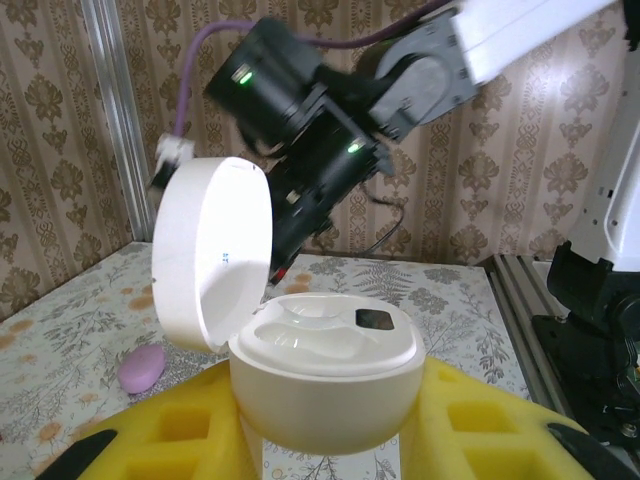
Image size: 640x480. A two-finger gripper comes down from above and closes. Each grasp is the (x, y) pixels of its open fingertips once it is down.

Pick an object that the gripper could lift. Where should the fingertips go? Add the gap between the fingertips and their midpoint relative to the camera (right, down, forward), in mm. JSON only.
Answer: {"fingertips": [[109, 375], [181, 359]], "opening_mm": 79, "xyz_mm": [-208, 149, 455]}

